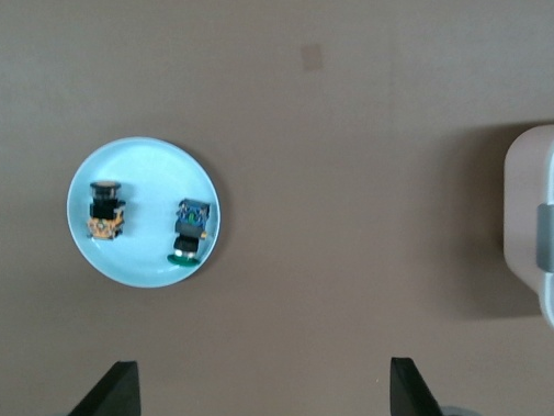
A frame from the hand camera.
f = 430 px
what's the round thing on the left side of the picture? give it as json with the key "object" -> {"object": "light blue plate"}
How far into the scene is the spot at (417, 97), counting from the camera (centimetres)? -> 50.1 centimetres
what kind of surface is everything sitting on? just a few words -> plain greyish-brown flat surface
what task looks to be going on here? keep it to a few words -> maybe picking or placing small items
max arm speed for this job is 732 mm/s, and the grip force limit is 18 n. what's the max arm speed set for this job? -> the max arm speed is 732 mm/s.
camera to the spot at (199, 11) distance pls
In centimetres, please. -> 48.9 centimetres
